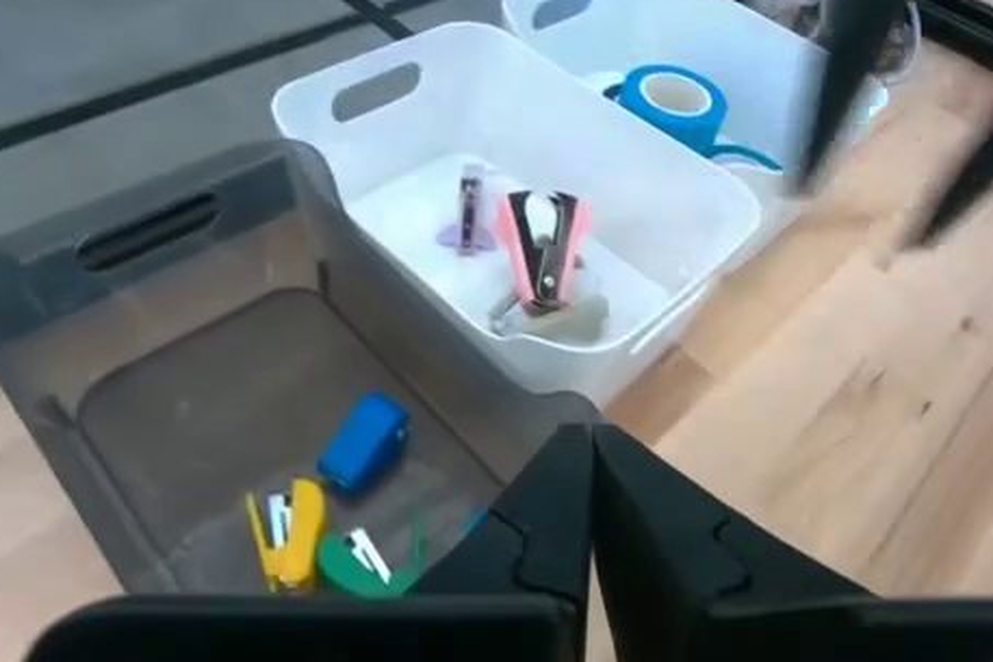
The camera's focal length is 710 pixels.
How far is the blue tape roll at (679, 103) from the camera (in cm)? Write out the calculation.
Actual span ≈ 6.1 cm
Edges: (630, 71), (718, 126)
Span in the image = √((718 - 630)² + (126 - 71)²) = 104 px
Depth = focal length · actual span / span in the image = 710 · 6.1 / 104 = 41.6 cm
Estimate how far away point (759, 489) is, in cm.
31.0
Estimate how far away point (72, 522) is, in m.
0.260
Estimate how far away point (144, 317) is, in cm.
29.8
